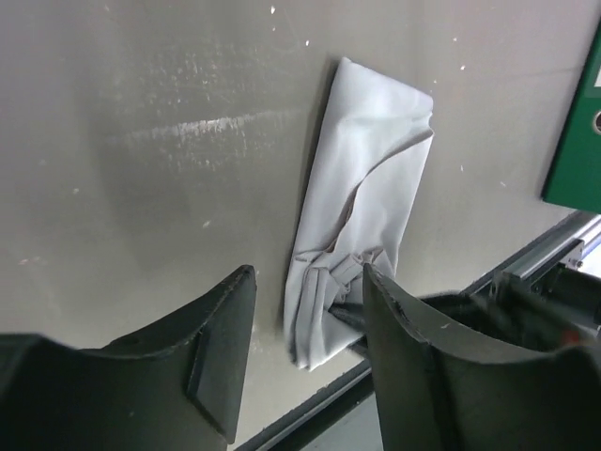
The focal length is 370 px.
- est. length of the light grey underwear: 158mm
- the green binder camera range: 362mm
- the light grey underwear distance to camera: 209mm
